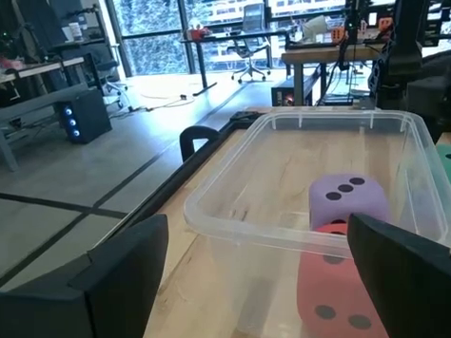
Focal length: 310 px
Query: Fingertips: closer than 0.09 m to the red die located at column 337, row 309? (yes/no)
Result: No.
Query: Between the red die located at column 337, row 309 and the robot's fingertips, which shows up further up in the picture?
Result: The robot's fingertips.
